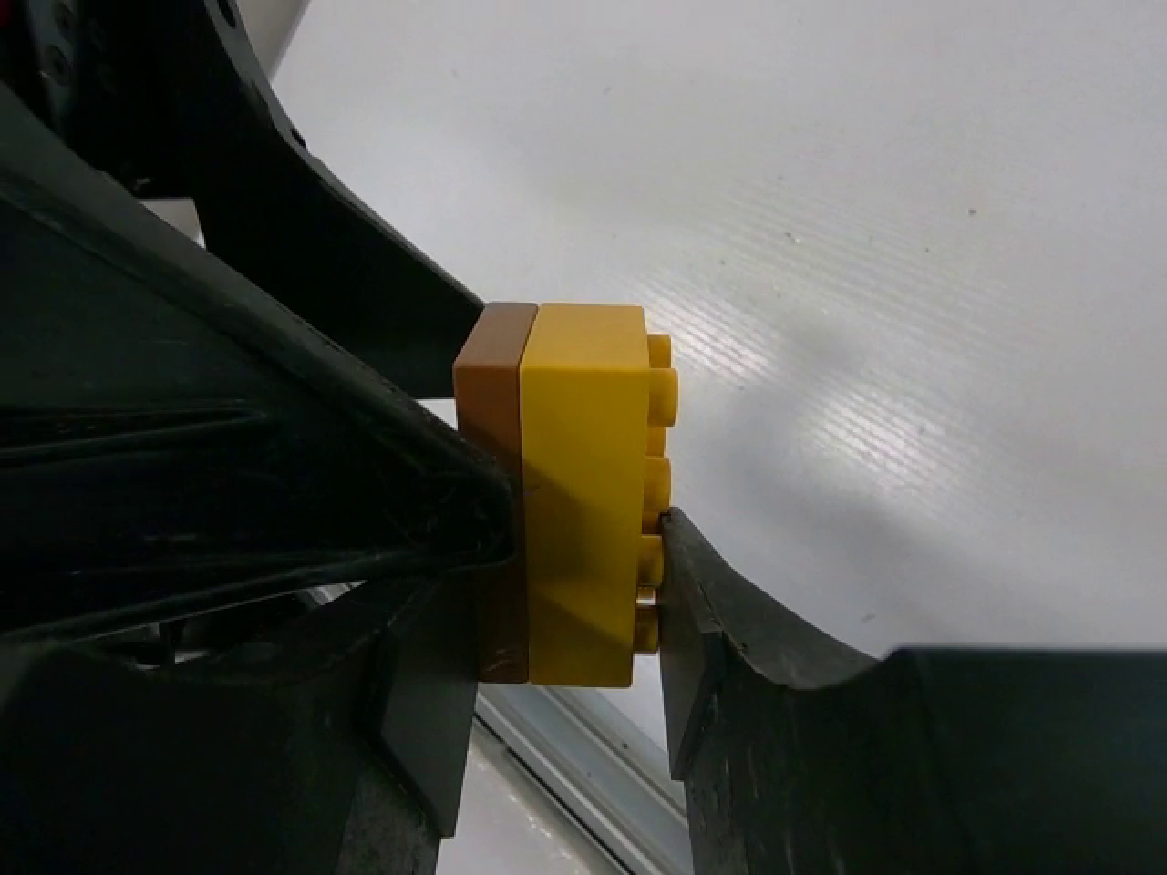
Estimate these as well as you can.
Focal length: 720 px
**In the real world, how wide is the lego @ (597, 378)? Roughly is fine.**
24 mm

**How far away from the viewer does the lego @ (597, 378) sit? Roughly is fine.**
104 mm

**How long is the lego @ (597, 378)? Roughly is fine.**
68 mm

